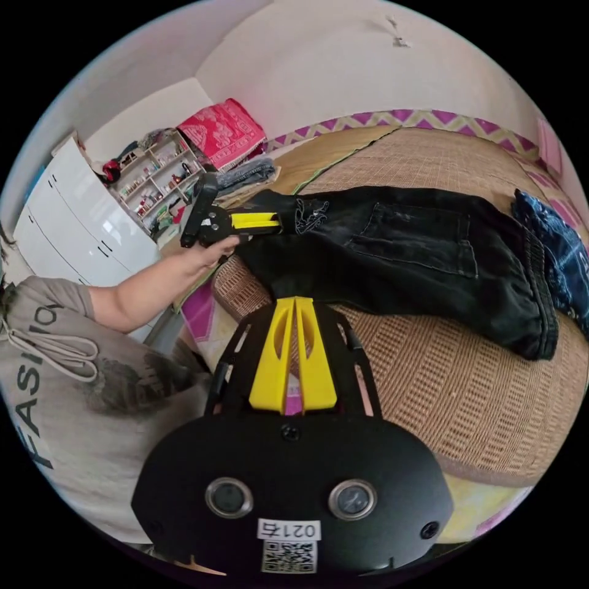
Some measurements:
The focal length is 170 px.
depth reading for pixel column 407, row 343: 0.220 m
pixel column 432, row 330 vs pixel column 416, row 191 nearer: pixel column 432, row 330
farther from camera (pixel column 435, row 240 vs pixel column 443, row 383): pixel column 435, row 240
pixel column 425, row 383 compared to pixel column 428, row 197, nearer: pixel column 425, row 383
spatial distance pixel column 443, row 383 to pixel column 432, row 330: 0.079 m
